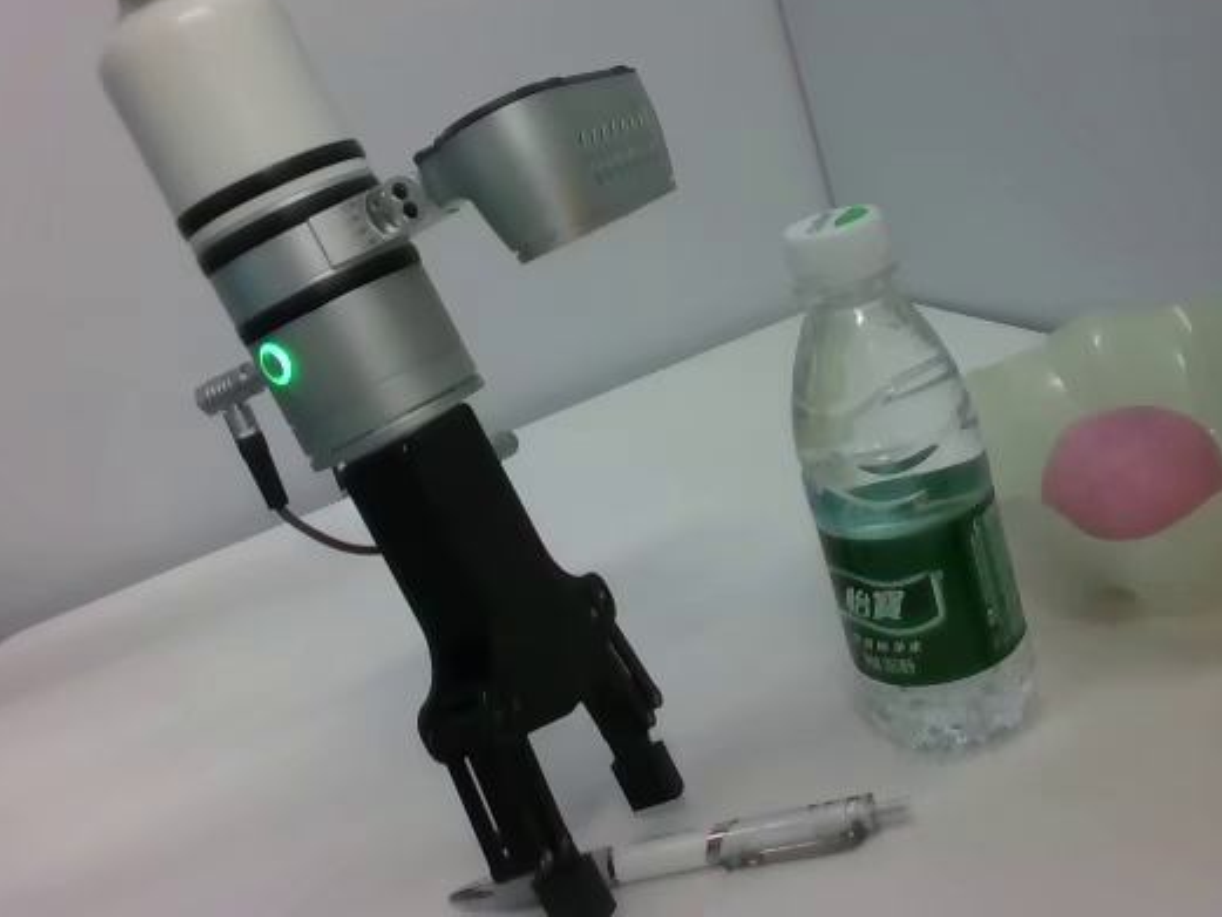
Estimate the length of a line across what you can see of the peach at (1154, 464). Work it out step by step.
Real size ≈ 6.4 cm
Endpoints: (1045, 501), (1216, 444)
Size in the image = √((1216 - 1045)² + (501 - 444)²) = 180 px
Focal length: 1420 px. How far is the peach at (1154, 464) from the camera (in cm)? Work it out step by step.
Distance from the camera = focal length · real size / size in the image = 1420 · 6.4 / 180 = 50.5 cm
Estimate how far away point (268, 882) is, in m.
0.51
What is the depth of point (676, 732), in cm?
52.6
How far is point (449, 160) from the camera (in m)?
0.41
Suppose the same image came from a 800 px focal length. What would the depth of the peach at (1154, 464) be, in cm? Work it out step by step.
Distance from the camera = focal length · real size / size in the image = 800 · 6.4 / 180 = 28.4 cm
